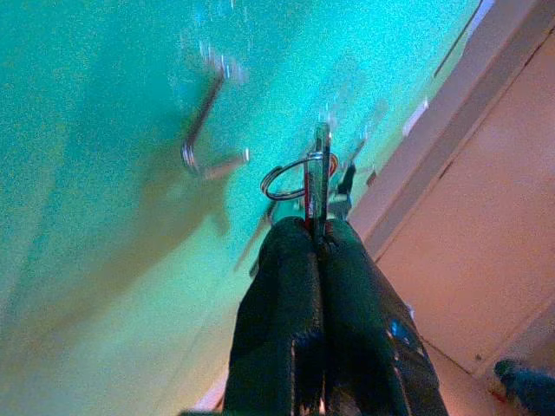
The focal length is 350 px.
<question>Camera distance of the surface at <56, 178>?</question>
<answer>65 mm.</answer>
<question>What's the distance from my viewpoint to the surface at <142, 171>?</question>
<answer>81 mm.</answer>
<question>How far away from the viewer does the surface at <106, 347> sit?</question>
<answer>123 mm.</answer>
